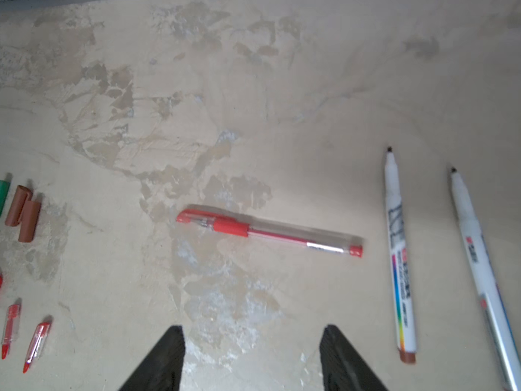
To be in line with the red gel pen at 15,309, the fingertips should slide 10 inches left.
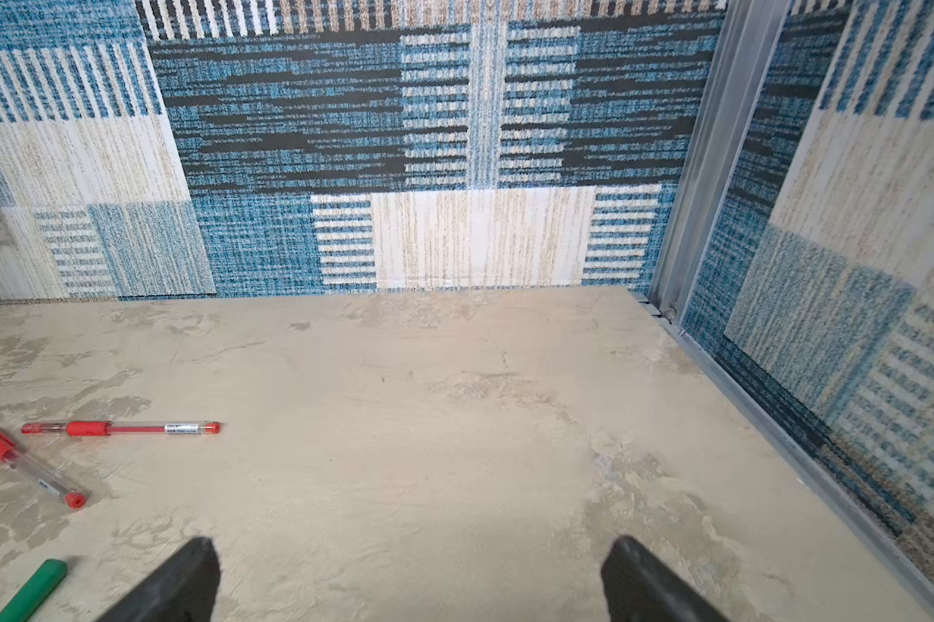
To be in line with the green-capped pen at 47,577, the fingertips should slide 8 inches left.
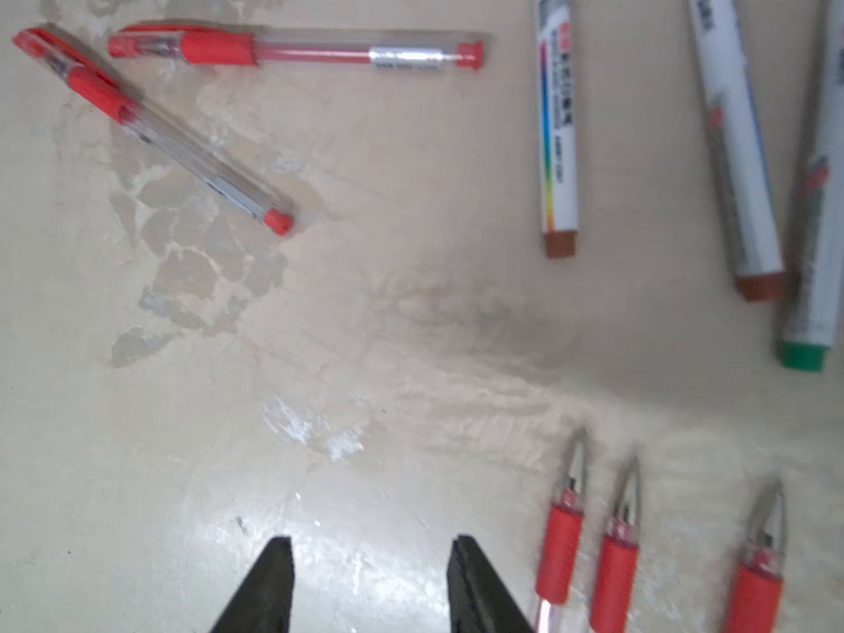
To be in line with the red-grip pen at 762,557, the fingertips should slide 5 inches right.
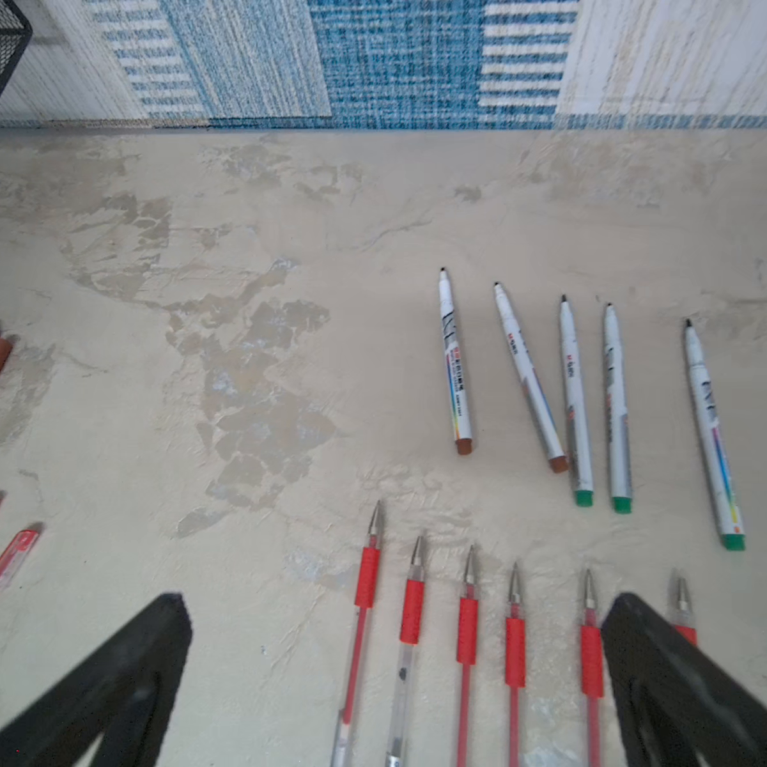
To be in line with the red pen at 14,555, the fingertips should slide 10 inches left.
